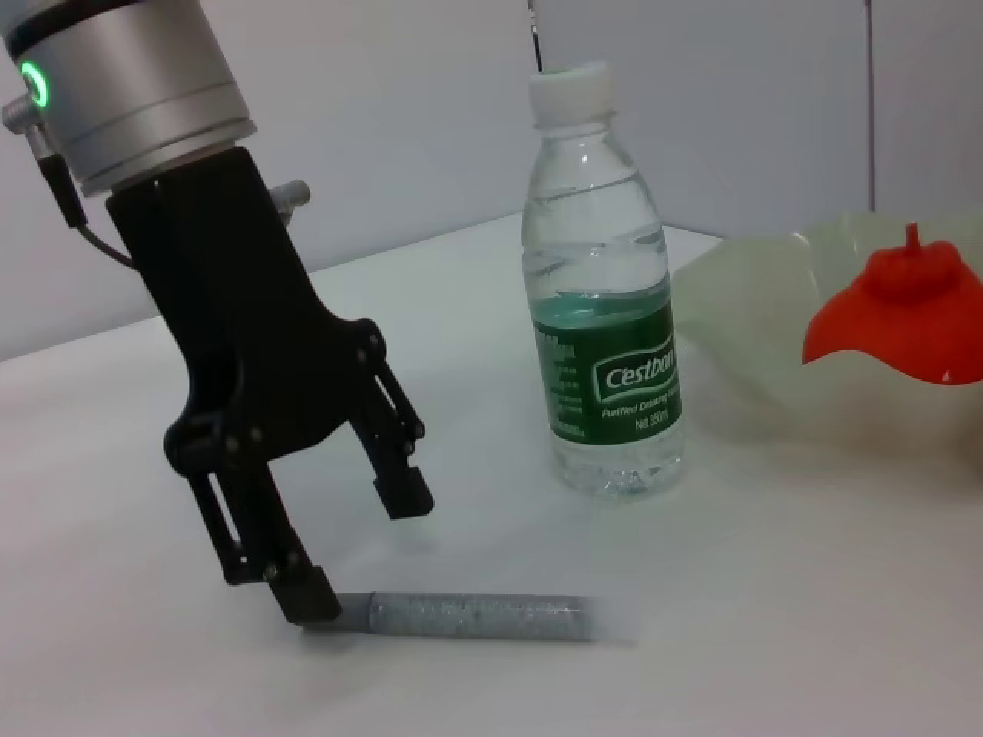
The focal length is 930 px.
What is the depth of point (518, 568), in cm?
38.0
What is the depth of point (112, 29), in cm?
27.1
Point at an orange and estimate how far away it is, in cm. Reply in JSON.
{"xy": [906, 307], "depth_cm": 41.6}
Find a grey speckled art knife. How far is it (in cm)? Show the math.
Position in the image: (469, 619)
Edge pixels: (463, 637), (464, 594)
Size in pixels = √((464 - 463)² + (637 - 594)²) = 43 px
Real size ≈ 1.6 cm
Depth = focal length × real size / size in pixels = 930 × 1.6 / 43 = 34.6 cm
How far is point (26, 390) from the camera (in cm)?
68.9
